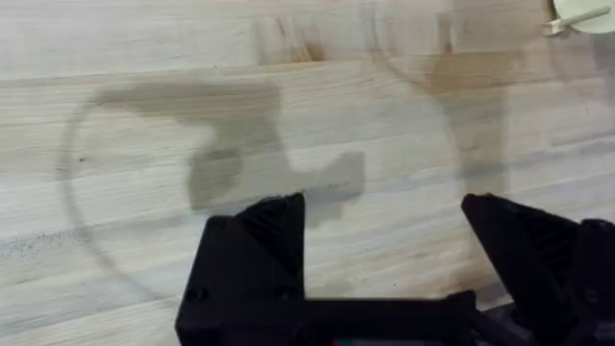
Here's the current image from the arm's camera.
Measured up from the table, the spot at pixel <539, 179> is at 0.0 in.
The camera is 14.7 in above the table.
